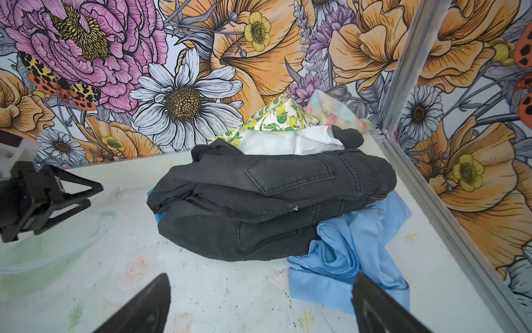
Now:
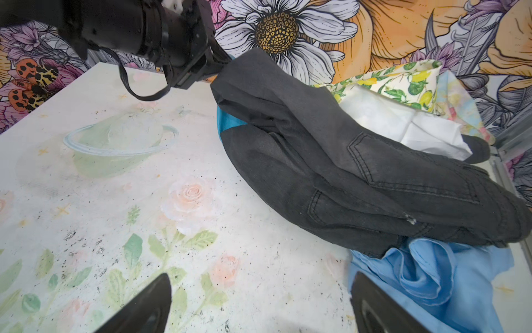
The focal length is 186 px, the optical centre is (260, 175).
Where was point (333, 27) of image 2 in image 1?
[224, 86]
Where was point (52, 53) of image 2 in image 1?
out of view
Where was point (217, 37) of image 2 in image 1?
[135, 120]
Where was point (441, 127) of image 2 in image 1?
[317, 133]
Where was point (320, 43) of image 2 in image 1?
[220, 99]
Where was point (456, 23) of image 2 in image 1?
[304, 61]
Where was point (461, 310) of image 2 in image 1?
[365, 269]
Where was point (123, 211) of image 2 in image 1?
[65, 316]
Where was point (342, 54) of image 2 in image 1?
[240, 102]
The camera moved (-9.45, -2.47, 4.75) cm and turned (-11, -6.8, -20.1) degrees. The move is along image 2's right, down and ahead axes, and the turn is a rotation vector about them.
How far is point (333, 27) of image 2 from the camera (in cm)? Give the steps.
Match in image 1: (224, 86)
Lens distortion: small, but non-square pixels can throw off triangulation
Depth ≈ 38.3 cm
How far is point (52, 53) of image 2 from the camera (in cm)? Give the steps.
Match in image 1: out of view, so can't triangulate
Depth ≈ 55.4 cm
